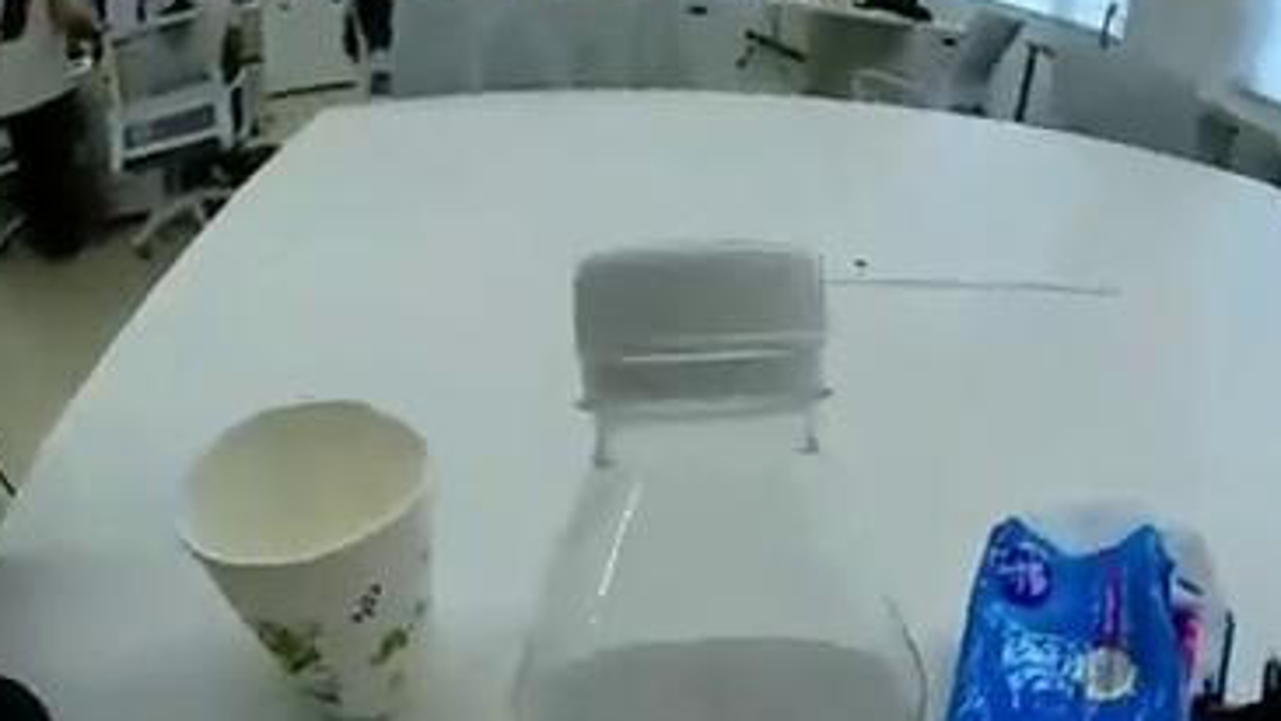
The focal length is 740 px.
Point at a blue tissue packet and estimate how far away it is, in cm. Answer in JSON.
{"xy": [1076, 663], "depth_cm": 20.0}
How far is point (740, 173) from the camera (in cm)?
63.4
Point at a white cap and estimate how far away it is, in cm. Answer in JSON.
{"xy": [680, 323], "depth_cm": 7.1}
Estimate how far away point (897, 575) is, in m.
0.270
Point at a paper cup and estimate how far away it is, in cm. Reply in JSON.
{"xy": [306, 505], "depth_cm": 19.2}
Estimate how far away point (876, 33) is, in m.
3.031
